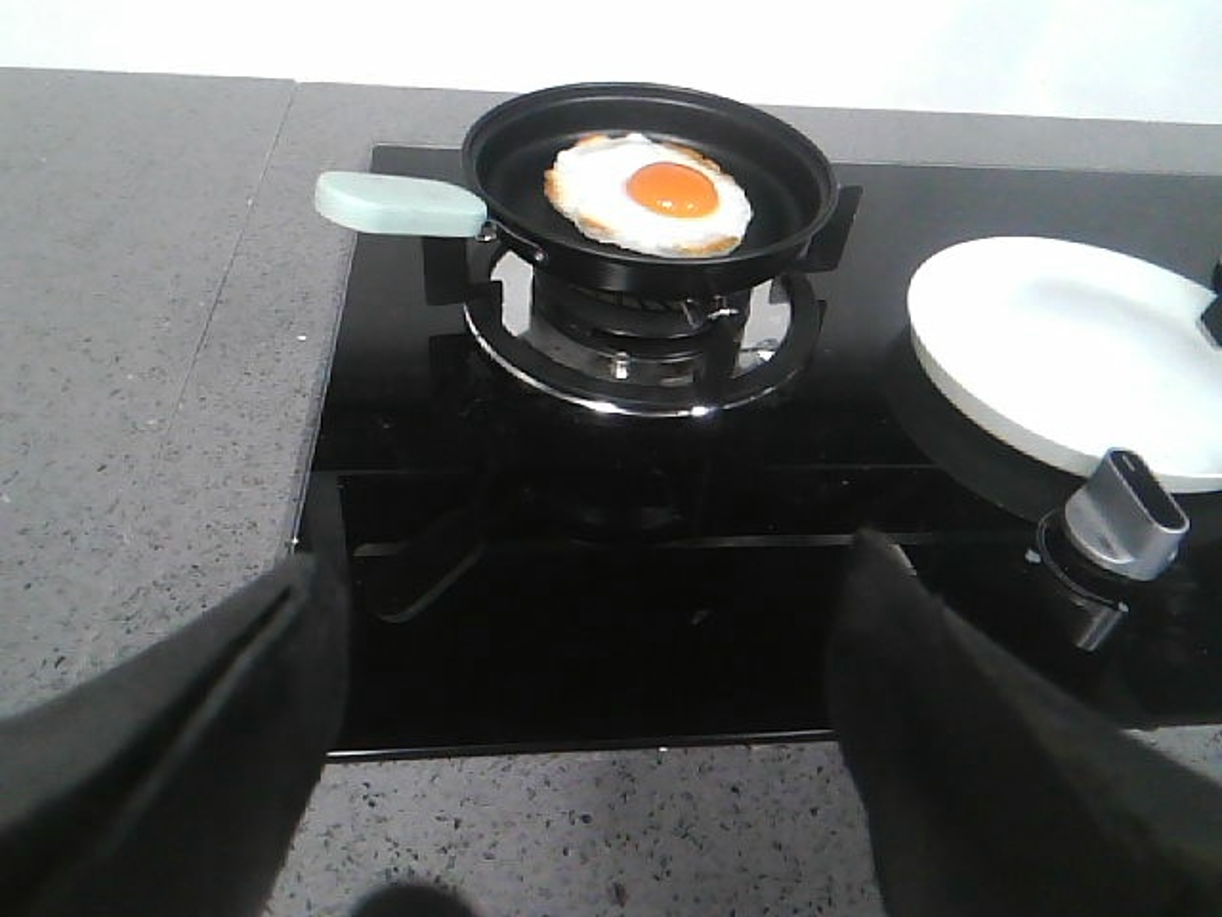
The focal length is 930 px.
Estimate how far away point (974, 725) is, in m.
0.085
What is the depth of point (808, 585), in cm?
35.1
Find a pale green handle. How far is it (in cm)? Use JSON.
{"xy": [384, 205], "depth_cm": 31.6}
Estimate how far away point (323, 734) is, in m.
0.103
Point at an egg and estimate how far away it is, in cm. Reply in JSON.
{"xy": [642, 195], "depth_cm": 41.4}
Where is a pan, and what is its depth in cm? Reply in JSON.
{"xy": [787, 180], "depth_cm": 43.7}
